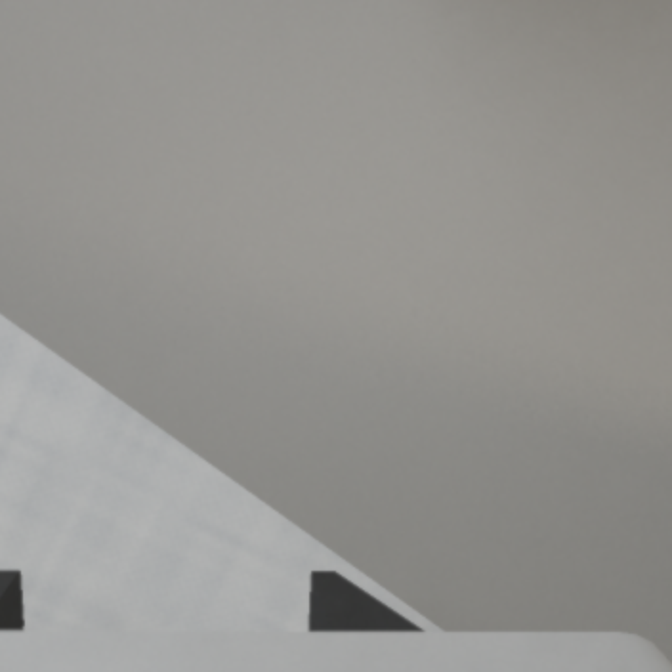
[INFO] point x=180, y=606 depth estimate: 0.21 m
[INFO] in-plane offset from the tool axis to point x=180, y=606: Right by 0.00 m, then down by 0.02 m
